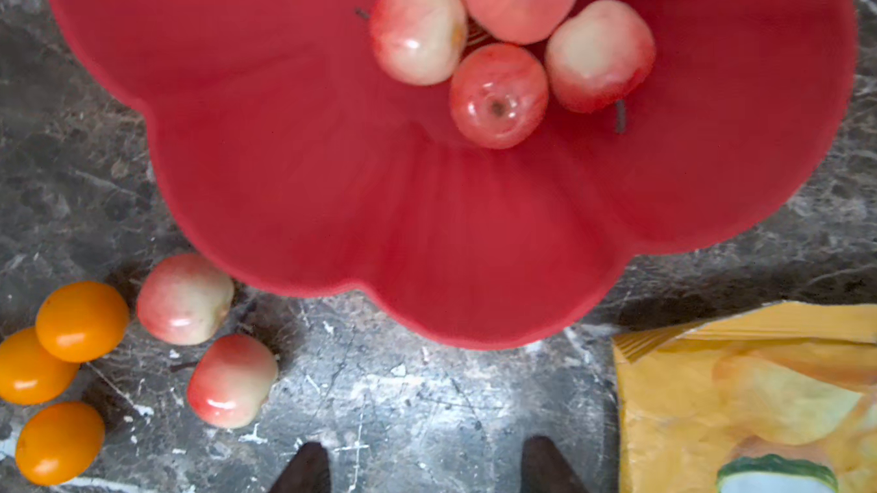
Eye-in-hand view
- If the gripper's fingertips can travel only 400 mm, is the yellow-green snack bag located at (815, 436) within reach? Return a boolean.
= true
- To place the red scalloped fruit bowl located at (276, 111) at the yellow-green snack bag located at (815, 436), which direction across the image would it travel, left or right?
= right
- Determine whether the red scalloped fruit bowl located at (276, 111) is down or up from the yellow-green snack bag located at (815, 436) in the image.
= up
